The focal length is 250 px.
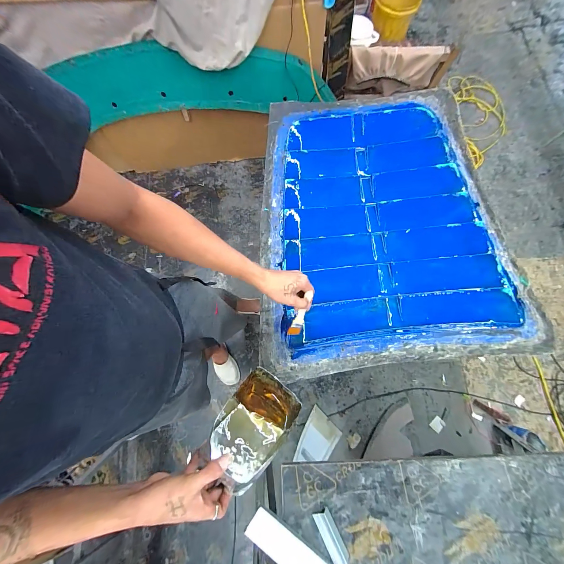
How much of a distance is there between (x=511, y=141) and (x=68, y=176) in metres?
2.439

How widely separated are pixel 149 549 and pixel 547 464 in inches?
61.59

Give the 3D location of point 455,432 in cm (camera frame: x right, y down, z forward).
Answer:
(87.3, 75.9, 126.5)

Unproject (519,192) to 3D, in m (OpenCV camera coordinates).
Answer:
(1.505, -0.563, 1.620)

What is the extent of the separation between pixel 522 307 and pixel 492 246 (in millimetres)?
164

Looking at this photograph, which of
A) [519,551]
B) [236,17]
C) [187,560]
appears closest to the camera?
[519,551]

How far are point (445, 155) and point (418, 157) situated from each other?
7.0 centimetres

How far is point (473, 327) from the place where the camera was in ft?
1.984

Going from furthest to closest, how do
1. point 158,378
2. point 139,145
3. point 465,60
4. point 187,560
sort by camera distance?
point 465,60, point 139,145, point 187,560, point 158,378

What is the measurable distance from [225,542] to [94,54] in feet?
7.238

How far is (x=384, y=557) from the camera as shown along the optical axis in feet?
1.477

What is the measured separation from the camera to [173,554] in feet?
3.657

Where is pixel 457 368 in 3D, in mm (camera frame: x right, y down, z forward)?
(933, 464, 1343)

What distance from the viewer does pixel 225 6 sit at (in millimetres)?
927

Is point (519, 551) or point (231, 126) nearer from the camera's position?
point (519, 551)

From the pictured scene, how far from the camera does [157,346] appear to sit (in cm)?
34.0

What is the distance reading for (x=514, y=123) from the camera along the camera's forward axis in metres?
1.773

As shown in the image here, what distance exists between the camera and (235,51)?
1.039 meters

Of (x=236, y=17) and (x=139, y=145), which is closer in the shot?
(x=236, y=17)

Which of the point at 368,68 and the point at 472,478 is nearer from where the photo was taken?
the point at 472,478

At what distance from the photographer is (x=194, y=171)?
1.623 meters

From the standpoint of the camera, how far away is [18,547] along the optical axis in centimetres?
27.3

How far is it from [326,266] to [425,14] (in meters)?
2.426
